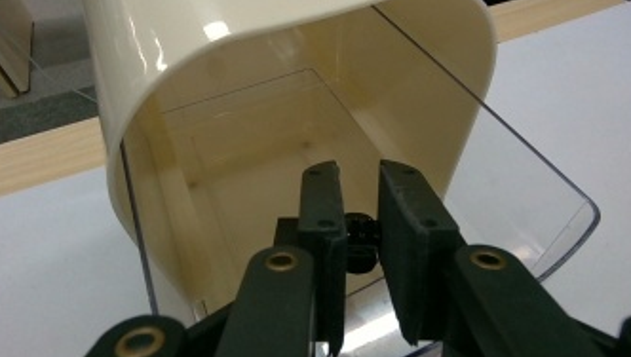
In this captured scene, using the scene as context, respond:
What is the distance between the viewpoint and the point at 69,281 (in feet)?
0.946

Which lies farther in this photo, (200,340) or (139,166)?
(139,166)

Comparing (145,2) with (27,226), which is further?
(27,226)

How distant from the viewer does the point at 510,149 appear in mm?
140

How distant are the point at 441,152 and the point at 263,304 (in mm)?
138

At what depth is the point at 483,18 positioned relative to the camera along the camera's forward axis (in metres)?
0.121

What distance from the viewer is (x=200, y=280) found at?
169mm

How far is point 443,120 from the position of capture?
0.172 m

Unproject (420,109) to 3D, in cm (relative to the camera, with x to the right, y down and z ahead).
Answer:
(4.8, -3.1, 18.4)

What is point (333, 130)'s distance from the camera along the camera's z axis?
0.295 meters

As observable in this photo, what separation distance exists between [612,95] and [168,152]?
41.9 cm

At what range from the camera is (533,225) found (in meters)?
0.141

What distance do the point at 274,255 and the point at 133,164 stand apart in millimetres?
95

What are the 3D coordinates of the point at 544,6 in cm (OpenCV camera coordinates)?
(31.1, -23.4, 54.3)

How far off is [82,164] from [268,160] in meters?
0.187

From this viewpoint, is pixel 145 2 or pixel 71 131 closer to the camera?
pixel 145 2

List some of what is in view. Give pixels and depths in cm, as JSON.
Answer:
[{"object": "small black knob", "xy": [360, 228], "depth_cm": 10.7}]

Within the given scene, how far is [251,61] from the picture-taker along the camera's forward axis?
27.7 centimetres
